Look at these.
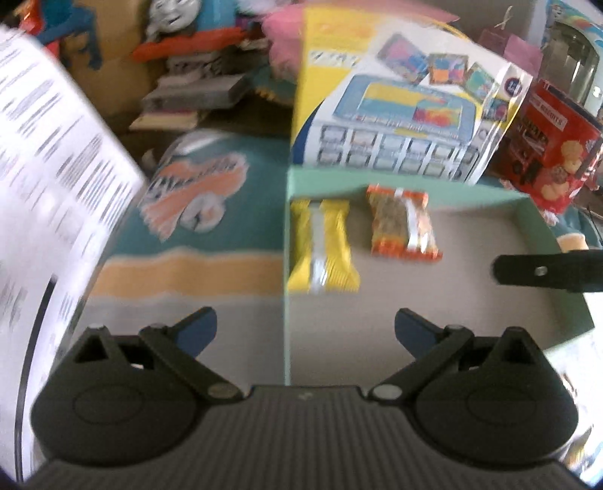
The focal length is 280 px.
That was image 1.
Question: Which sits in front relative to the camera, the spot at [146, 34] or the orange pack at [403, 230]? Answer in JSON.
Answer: {"value": "orange pack at [403, 230]"}

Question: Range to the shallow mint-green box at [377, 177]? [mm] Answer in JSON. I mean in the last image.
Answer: {"value_mm": 314}

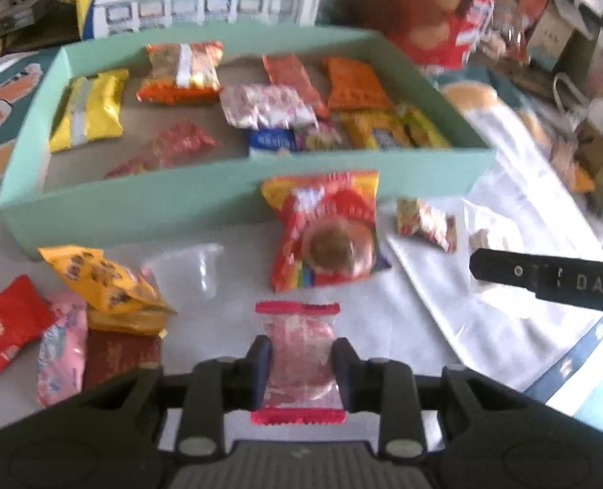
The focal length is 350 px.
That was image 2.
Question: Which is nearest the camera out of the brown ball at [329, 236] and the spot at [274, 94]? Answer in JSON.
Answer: {"value": "brown ball at [329, 236]"}

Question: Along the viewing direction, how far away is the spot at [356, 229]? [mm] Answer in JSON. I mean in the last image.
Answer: {"value_mm": 221}

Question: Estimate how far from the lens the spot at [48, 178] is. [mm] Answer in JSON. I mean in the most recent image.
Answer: {"value_mm": 229}

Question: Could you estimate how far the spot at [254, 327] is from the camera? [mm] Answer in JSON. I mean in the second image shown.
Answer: {"value_mm": 199}

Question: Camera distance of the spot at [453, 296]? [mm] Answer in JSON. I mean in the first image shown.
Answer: {"value_mm": 272}

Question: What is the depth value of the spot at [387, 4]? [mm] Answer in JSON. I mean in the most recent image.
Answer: {"value_mm": 431}

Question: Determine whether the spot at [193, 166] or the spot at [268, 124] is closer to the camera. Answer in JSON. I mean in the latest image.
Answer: {"value": "spot at [193, 166]"}

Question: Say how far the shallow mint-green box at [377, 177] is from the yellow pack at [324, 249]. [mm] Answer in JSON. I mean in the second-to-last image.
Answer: {"value_mm": 112}

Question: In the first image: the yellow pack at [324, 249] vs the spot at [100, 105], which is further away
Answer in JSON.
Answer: {"value": "spot at [100, 105]"}

